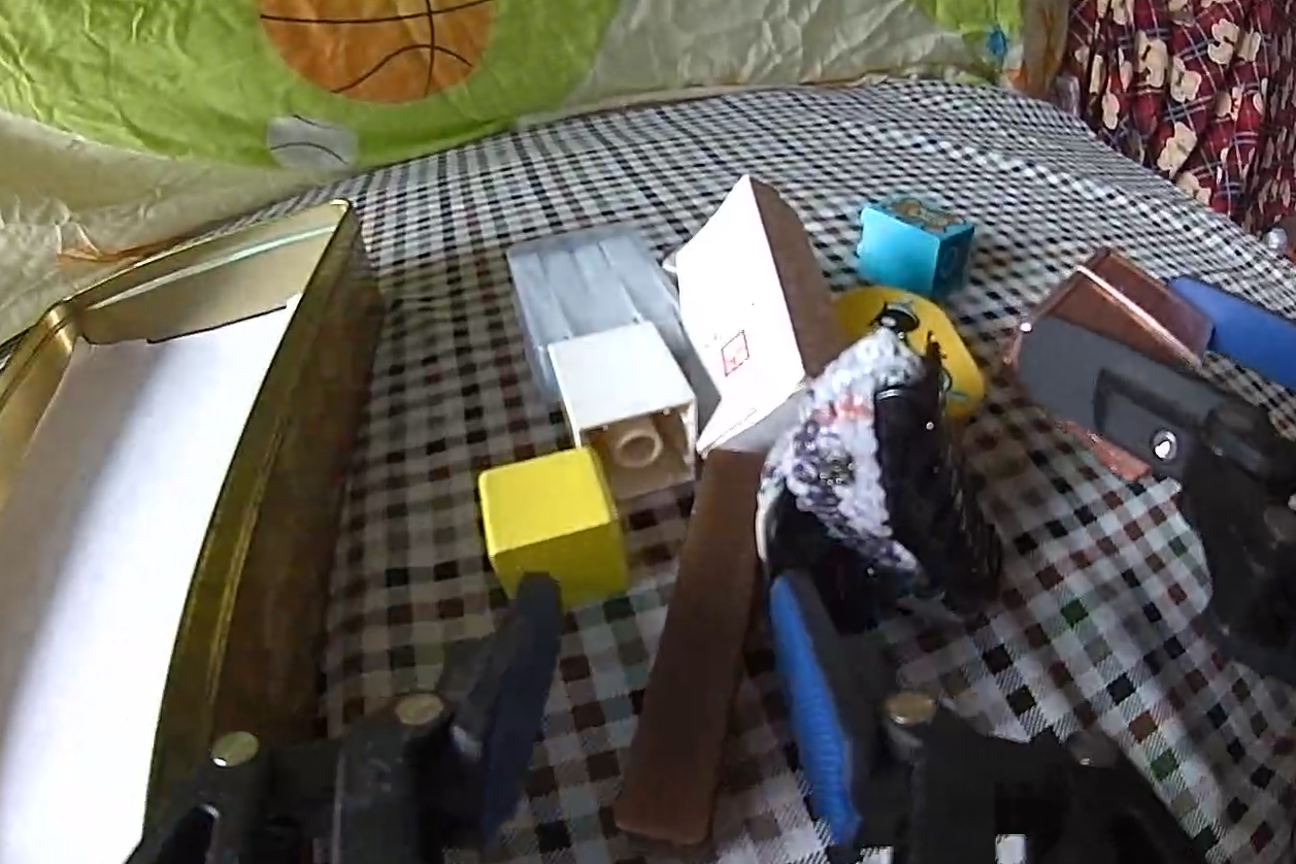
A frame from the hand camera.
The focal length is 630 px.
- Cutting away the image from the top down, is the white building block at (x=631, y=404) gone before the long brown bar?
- yes
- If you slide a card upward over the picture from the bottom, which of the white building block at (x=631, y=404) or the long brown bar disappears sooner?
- the long brown bar
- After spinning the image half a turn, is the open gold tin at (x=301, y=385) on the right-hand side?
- yes
